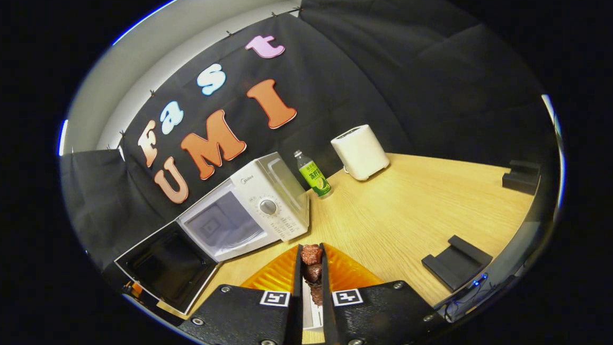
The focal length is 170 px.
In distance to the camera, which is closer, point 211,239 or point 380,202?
point 380,202

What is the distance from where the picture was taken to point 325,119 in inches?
31.75

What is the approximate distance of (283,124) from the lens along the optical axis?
80.8cm

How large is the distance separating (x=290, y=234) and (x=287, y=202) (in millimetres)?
95

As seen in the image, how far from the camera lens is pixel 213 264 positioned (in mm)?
456

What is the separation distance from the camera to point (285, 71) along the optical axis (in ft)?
2.481

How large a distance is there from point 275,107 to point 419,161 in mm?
704

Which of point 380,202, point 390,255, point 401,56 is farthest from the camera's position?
point 401,56

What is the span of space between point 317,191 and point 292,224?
213 millimetres

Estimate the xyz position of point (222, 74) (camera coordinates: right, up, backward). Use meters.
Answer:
(-0.497, 0.650, -0.745)

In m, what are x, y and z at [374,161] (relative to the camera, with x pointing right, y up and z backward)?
(0.199, 0.036, -0.462)

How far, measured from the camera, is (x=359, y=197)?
0.442 m

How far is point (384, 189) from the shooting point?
1.311ft

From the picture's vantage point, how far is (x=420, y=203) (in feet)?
0.860

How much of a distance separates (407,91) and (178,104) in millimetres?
1316

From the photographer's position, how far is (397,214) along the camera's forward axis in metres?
0.279

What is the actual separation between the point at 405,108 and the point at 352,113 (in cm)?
28.6

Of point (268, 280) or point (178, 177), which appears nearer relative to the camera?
point (268, 280)

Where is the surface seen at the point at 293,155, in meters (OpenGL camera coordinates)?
(-0.064, 0.096, -0.838)

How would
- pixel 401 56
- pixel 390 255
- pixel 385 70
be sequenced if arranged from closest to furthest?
pixel 390 255 → pixel 401 56 → pixel 385 70

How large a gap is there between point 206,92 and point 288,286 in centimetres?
108.3

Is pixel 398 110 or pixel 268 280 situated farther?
pixel 398 110

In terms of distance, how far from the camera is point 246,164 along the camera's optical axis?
840 millimetres
